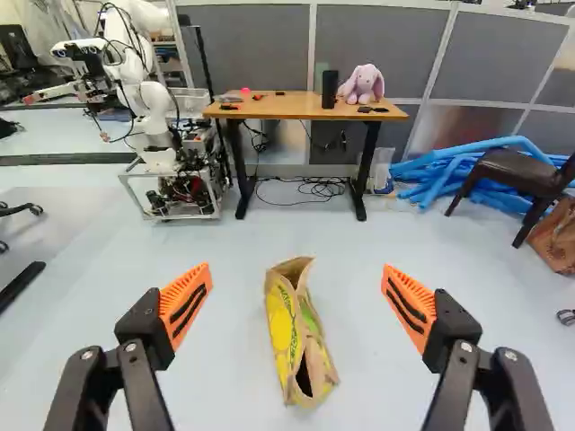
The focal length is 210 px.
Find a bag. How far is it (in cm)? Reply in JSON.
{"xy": [283, 327], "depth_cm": 82.6}
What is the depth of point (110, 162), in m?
2.230
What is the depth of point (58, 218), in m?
1.553
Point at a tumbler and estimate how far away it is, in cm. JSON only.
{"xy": [329, 90], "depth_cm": 113.2}
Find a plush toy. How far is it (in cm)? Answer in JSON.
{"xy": [363, 86], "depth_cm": 120.3}
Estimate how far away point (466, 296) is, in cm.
109.4
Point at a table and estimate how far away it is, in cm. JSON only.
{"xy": [293, 109], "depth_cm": 117.0}
